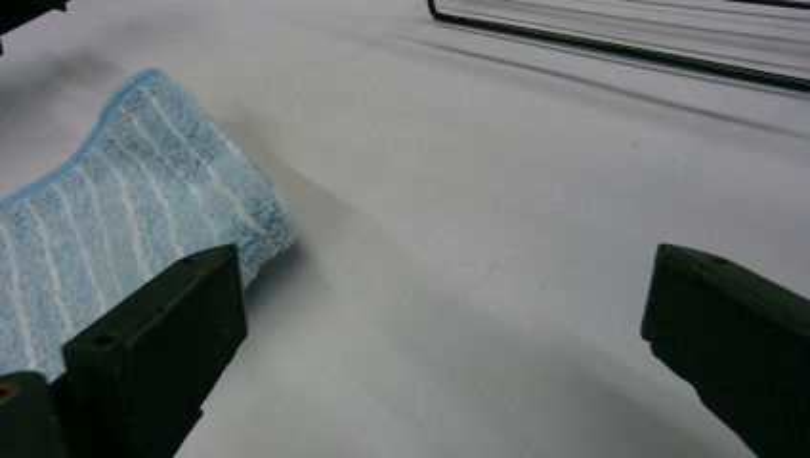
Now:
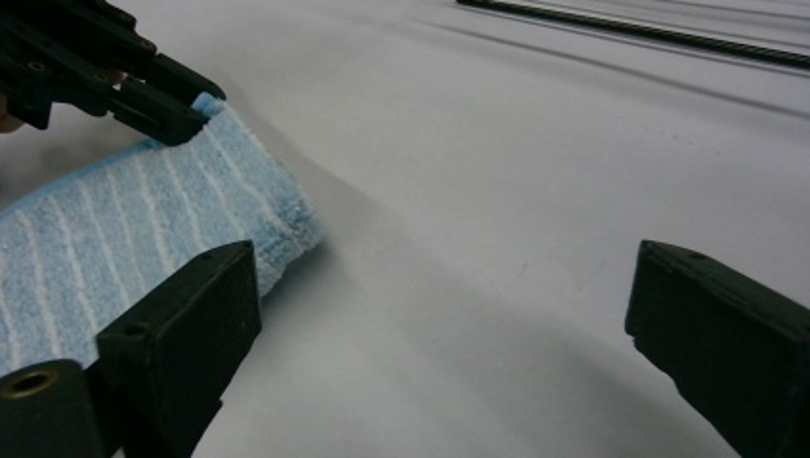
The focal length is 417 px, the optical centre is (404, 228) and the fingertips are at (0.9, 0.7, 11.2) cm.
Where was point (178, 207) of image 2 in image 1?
[158, 212]
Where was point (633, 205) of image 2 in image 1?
[595, 207]
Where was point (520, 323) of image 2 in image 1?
[488, 321]
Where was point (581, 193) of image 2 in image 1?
[547, 197]
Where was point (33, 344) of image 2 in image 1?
[6, 346]
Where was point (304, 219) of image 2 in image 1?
[278, 220]
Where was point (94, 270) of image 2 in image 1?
[72, 273]
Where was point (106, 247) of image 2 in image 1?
[84, 251]
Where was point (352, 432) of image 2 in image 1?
[325, 429]
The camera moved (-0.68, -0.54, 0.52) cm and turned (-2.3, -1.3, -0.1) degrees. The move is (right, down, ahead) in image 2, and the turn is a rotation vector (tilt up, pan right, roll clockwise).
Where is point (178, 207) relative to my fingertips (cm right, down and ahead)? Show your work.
In image 1: (158, 212)
Lens distortion: small
Corrected for the turn = (158, 212) rotated by (2.3, 1.3, 0.1) degrees = (170, 195)
Parallax in y = 195 - 207 = -12 px
Pixels from centre = 195 - 228 = -33 px
Depth = (focal length × move down - pixels from centre × move ahead) / parallax = (417 × (-0.54) - (-33) × 0.52) / (-12) = (-225.18 - (-17.16)) / (-12) = -208.02 / (-12) = 17.3 cm
Right of the camera = (x - centre x) × depth / focal length = (178 - 404) × 17.3 / 417 = -9.4 cm
Down from the camera = (y - centre y) × depth / focal length = (207 - 228) × 17.3 / 417 = -0.9 cm
From the fingertips = (right, down, depth) - fingertips = (-9.4, -0.9, 17.3) - (0.9, 0.7, 11.2) = (-10.3, -1.6, 6.1) cm
Between the fingers? no
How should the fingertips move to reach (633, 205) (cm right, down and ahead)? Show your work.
In image 1: (595, 207)
Lens distortion: small
Corrected for the turn = (595, 207) rotated by (2.3, 1.3, 0.1) degrees = (607, 190)
Parallax in x = 607 - 633 = -26 px
Pixels from centre = 607 - 404 = 203 px
Depth = (focal length × move right - pixels from centre × move ahead) / parallax = (417 × (-0.68) - 203 × 0.52) / (-26) = (-283.56 - 105.56) / (-26) = -389.12 / (-26) = 15.0 cm
Right of the camera = (x - centre x) × depth / focal length = (633 - 404) × 15.0 / 417 = 8.2 cm
Down from the camera = (y - centre y) × depth / focal length = (205 - 228) × 15.0 / 417 = -0.8 cm
From the fingertips = (right, down, depth) - fingertips = (8.2, -0.8, 15.0) - (0.9, 0.7, 11.2) = (7.3, -1.5, 3.8) cm
Between the fingers? no
